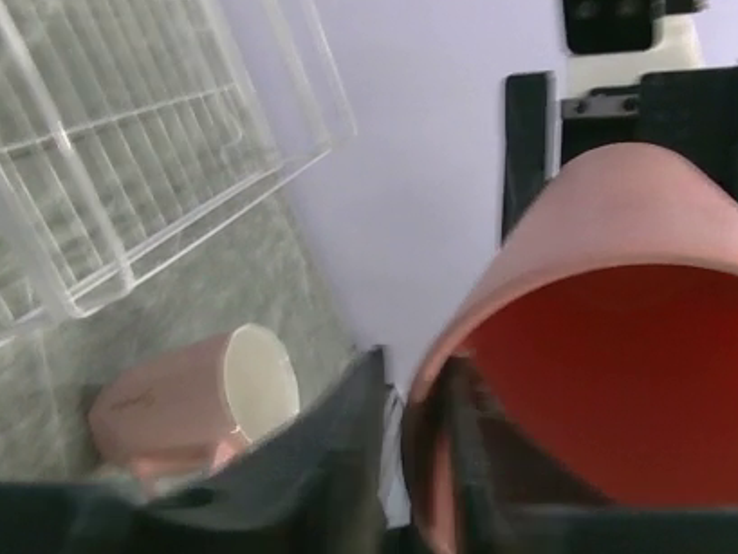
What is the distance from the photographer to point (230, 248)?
0.684 meters

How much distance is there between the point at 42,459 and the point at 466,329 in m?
0.378

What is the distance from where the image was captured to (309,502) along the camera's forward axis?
0.074 meters

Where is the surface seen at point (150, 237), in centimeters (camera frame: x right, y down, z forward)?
(-16.9, -3.1, 57.3)

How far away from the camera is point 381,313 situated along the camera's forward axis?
0.922m

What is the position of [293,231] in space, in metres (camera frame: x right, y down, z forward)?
(-0.084, -0.051, 0.821)

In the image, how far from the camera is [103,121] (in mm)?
561

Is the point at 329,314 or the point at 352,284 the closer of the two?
the point at 329,314

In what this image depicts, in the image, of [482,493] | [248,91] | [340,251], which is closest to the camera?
[482,493]

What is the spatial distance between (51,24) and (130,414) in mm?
299

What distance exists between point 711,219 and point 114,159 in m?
0.513

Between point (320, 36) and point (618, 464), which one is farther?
point (320, 36)

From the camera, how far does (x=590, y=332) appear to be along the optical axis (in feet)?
0.676

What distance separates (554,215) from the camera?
15.0 centimetres

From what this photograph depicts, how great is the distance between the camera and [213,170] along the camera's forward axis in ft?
2.280

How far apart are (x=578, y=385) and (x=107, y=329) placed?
15.38 inches

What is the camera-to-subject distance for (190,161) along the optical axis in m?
0.662

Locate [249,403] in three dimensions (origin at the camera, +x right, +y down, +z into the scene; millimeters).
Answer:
(-78, 84, 482)

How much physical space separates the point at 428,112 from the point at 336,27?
14.0cm

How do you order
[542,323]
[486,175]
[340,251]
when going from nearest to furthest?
[542,323] → [486,175] → [340,251]

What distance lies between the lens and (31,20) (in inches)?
20.53

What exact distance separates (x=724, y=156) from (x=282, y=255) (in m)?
0.566

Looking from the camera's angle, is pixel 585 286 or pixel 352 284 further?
pixel 352 284
